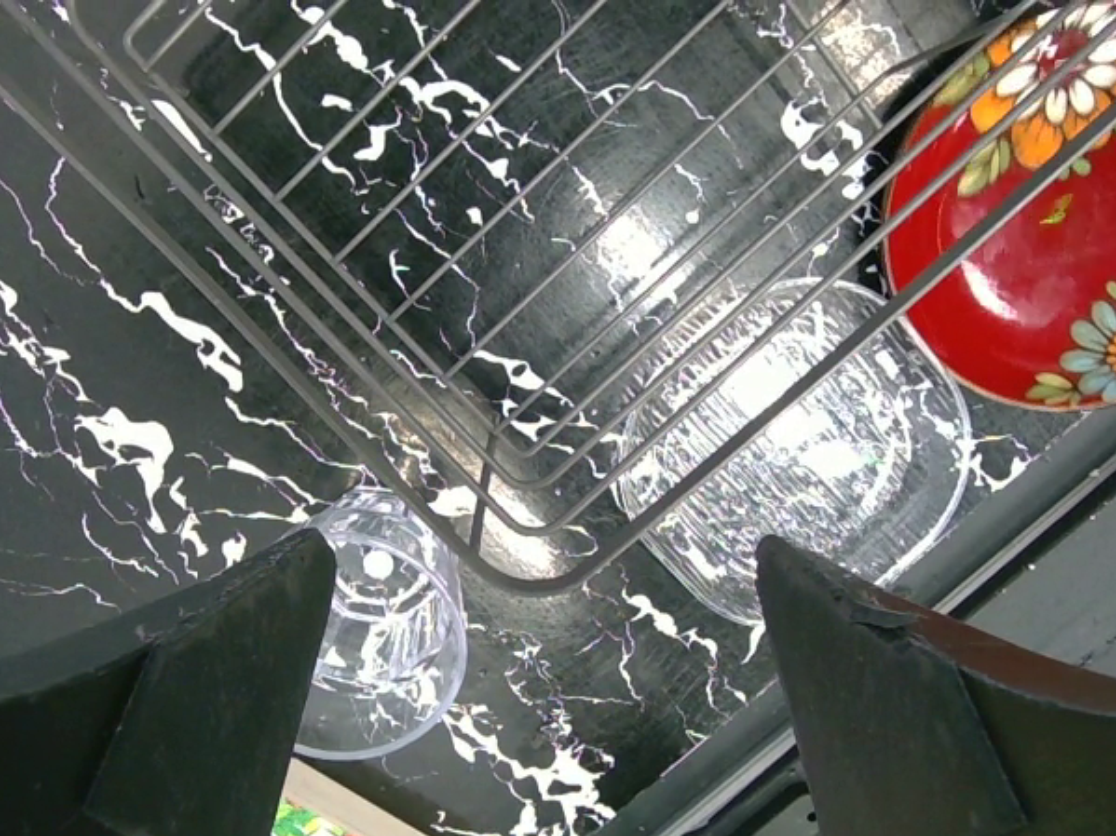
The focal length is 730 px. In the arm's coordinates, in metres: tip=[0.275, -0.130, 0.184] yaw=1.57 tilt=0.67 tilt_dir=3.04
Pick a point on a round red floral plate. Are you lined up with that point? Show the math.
Round red floral plate: pixel (1042, 317)
Going straight down, the gripper lands at: (521, 418)
Error right in the picture: about 0.228 m
Error up in the picture: about 0.047 m
Picture right, in the arm's axes = (cos(yaw), sin(yaw)) = (cos(1.57), sin(1.57)) = (0.001, 1.000)
Picture up, in the arm's axes = (-sin(yaw), cos(yaw)) = (-1.000, 0.001)
Move = error right * picture right + error up * picture up = 0.228 * (0.001, 1.000) + 0.047 * (-1.000, 0.001) = (-0.047, 0.228) m
Target = tip + move = (0.275, -0.130) + (-0.047, 0.228) = (0.228, 0.098) m
Length of the move = sqrt((-0.047)^2 + 0.228^2) = 0.233 m
Lined up (within 0.02 m)? 0.233 >= 0.02, so no
